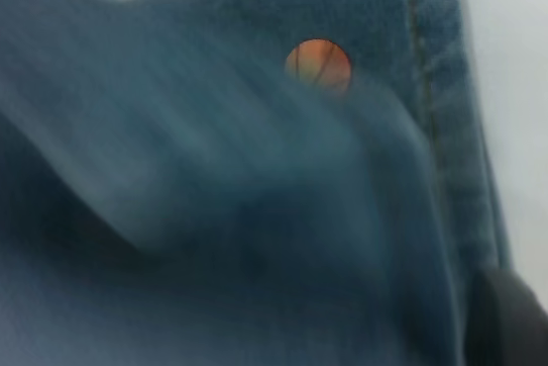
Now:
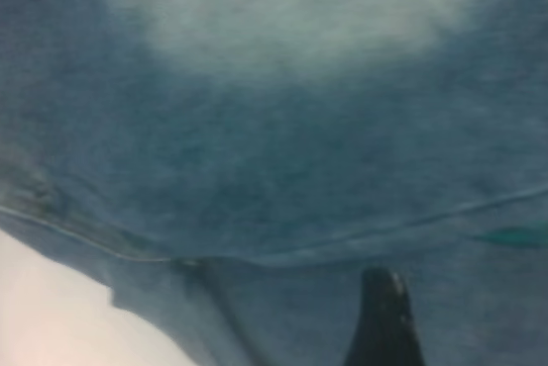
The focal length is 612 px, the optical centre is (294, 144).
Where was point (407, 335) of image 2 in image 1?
on the gripper
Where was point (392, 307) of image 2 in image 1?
on the gripper
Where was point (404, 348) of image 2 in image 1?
on the gripper
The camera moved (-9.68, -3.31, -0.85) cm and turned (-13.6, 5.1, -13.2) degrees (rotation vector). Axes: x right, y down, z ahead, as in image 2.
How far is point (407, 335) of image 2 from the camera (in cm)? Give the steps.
Match in image 1: it moves with the camera, so can't triangulate
Depth: about 9.9 cm
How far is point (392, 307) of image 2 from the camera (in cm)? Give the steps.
Match in image 1: it moves with the camera, so can't triangulate
Depth: about 10.8 cm
